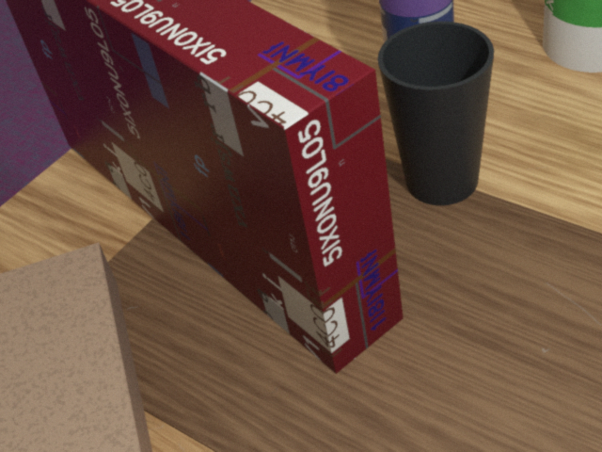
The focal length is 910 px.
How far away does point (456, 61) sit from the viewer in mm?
584

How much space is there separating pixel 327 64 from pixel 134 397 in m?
0.22

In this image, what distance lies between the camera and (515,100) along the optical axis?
2.214 feet

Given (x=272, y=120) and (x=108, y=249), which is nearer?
(x=272, y=120)

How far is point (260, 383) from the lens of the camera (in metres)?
0.53

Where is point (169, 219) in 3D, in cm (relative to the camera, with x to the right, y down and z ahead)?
(-8.8, -0.4, 61.1)

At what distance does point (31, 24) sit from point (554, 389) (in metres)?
0.40

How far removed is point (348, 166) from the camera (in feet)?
1.43

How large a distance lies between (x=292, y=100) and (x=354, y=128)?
0.04 m

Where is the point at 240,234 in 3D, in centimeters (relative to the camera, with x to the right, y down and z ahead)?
(-3.4, 0.5, 51.7)

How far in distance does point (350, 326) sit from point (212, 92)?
0.516 ft

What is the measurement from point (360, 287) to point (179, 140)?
0.425 feet

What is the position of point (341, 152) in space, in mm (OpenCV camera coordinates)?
(19, -35, 429)

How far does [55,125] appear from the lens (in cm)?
234.6

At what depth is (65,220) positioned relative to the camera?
0.66 m

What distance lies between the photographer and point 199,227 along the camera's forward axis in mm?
568

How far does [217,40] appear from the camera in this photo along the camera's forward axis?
450 mm

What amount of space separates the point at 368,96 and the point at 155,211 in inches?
9.75

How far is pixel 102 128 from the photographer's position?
614 millimetres
